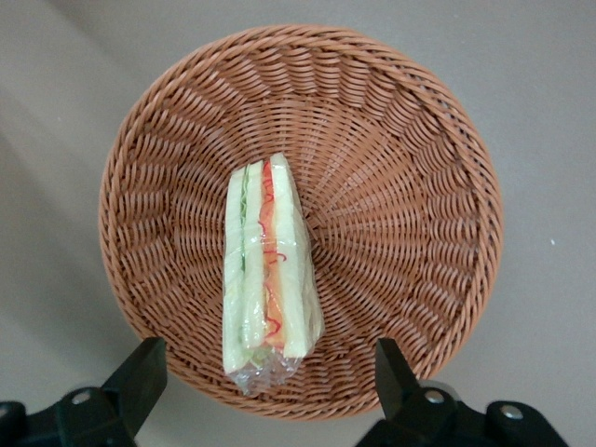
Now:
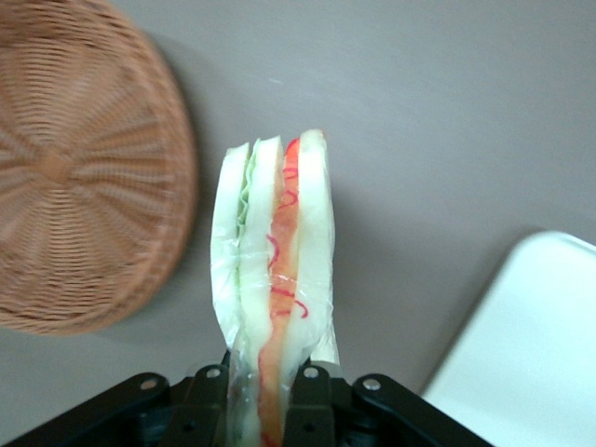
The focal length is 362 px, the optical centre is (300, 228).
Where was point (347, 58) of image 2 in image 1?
out of view
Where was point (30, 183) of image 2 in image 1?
hidden
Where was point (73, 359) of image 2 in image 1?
[200, 405]
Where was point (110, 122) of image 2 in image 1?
[375, 216]
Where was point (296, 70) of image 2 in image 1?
[579, 240]
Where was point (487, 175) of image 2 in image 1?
out of view
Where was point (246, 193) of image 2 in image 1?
moved
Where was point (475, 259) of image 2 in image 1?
out of view
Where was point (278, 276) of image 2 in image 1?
moved
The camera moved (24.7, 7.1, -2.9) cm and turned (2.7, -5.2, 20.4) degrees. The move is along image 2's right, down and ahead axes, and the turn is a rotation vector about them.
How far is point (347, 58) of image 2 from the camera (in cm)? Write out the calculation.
Match in image 1: out of view, so can't triangulate
Depth by eye: about 29.4 cm
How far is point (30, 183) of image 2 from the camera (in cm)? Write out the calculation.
Match in image 1: hidden, so can't triangulate
Depth by eye: about 33.6 cm
